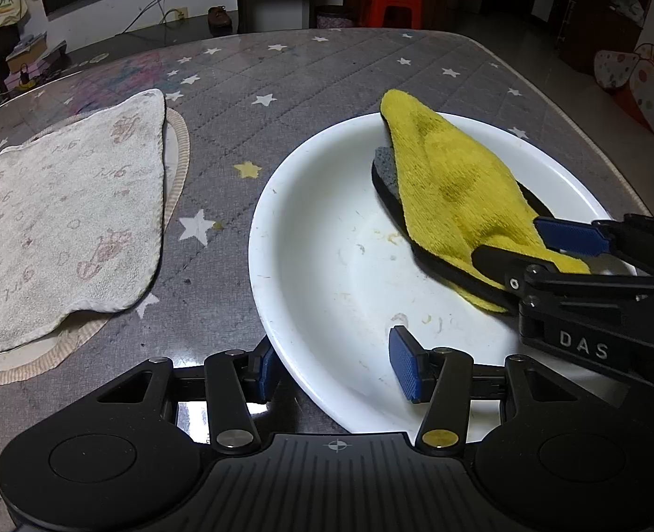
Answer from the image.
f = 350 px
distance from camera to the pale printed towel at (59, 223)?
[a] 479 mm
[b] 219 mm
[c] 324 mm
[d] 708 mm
[b] 219 mm

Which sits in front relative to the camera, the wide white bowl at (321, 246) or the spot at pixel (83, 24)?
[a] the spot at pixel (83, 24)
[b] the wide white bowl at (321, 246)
[b] the wide white bowl at (321, 246)

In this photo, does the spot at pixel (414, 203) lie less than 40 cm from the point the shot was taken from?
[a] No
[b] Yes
[b] Yes

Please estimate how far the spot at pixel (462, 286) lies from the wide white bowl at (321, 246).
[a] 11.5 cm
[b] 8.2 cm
[b] 8.2 cm

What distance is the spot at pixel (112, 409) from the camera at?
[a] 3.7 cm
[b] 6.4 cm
[b] 6.4 cm

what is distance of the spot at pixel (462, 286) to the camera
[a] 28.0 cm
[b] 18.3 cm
[b] 18.3 cm

